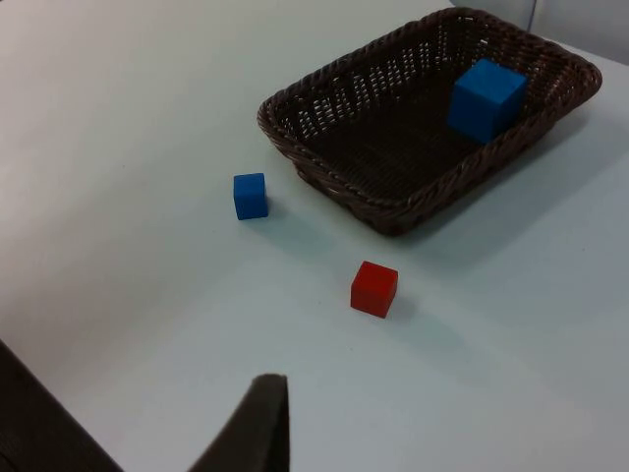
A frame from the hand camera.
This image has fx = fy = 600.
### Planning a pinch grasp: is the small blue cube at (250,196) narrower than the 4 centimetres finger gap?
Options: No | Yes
Yes

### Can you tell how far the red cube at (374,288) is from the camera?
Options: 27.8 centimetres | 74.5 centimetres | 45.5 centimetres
45.5 centimetres

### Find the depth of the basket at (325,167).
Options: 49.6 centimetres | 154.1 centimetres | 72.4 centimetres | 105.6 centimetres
49.6 centimetres

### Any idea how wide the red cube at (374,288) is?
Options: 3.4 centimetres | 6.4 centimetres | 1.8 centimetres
3.4 centimetres

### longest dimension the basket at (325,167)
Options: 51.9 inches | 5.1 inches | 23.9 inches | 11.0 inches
11.0 inches

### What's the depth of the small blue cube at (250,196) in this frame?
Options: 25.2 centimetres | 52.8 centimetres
52.8 centimetres

